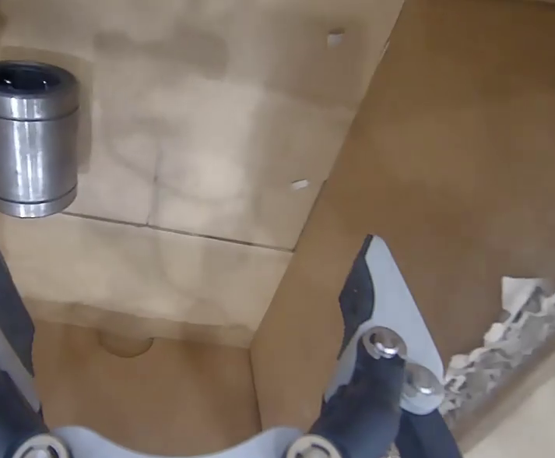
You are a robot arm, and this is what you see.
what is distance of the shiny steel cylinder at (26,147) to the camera roughly 15.4 cm
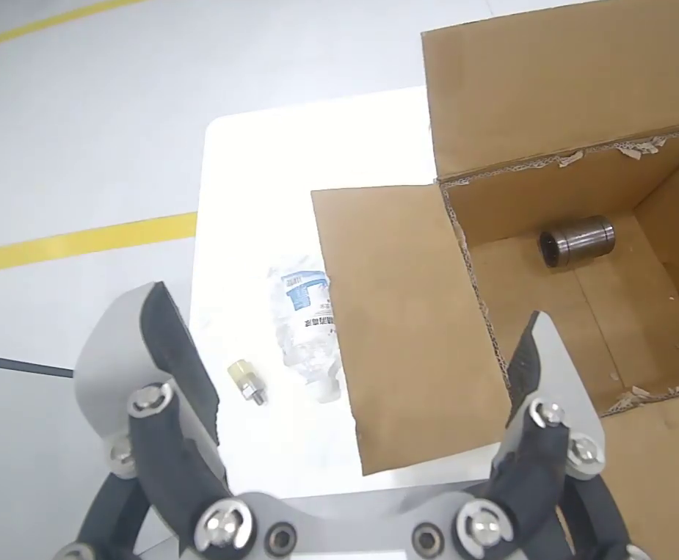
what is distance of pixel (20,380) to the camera roughly 56.7 cm
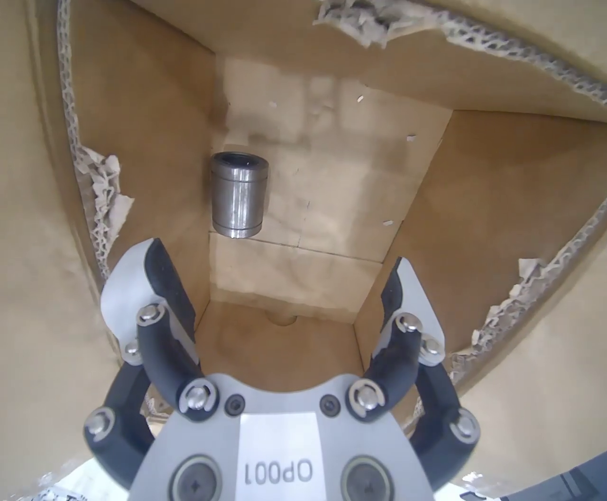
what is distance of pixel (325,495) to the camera roughly 4.5 cm
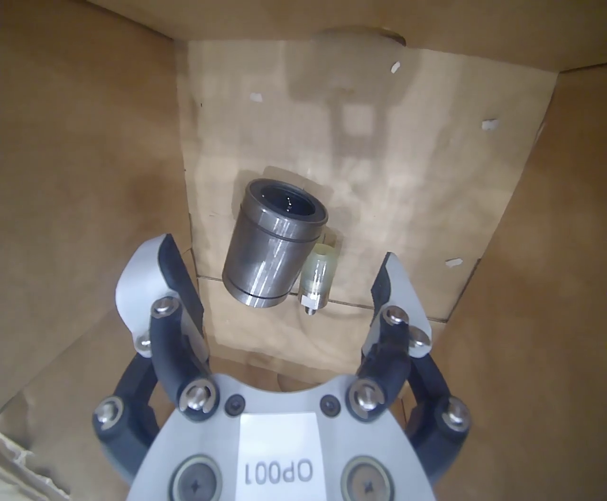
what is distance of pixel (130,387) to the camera roughly 7.4 cm
